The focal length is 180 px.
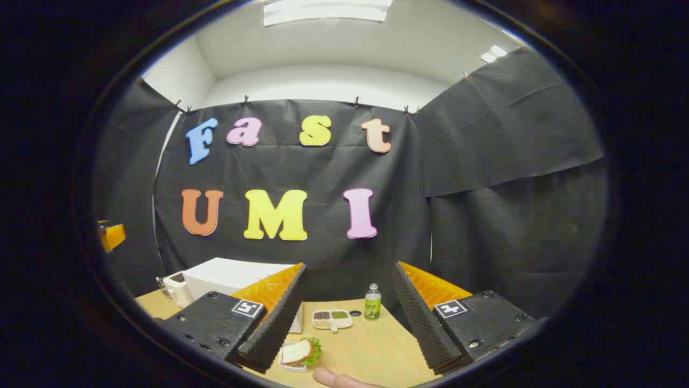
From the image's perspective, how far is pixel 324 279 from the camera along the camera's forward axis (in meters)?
0.821

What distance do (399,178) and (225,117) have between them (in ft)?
4.129

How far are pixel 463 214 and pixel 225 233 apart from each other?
4.132 ft

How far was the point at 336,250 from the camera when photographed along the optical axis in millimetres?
853

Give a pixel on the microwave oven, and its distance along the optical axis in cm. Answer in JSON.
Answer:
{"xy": [231, 277], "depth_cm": 43.9}

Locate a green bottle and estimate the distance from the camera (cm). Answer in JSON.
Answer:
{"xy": [372, 303], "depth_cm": 50.9}

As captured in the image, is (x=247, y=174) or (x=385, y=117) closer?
(x=247, y=174)

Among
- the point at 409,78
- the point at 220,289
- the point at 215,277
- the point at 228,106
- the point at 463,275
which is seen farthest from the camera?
the point at 409,78

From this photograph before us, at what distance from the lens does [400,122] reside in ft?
3.716

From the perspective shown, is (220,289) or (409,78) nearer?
(220,289)

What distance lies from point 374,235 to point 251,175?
77.3 cm

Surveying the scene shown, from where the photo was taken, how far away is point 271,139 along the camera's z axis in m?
0.911

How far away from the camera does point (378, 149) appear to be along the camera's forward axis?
1.035m

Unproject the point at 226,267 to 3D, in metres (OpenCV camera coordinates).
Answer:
(-0.503, 0.331, 0.531)

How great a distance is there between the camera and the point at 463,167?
28.79 inches

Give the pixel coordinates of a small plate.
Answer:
(294, 368)

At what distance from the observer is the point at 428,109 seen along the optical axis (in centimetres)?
98.0

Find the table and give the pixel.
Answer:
(371,345)

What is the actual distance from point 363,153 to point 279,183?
1.723 feet

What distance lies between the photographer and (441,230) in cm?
87.2

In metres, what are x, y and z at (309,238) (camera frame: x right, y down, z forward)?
(-0.191, 0.245, 0.851)
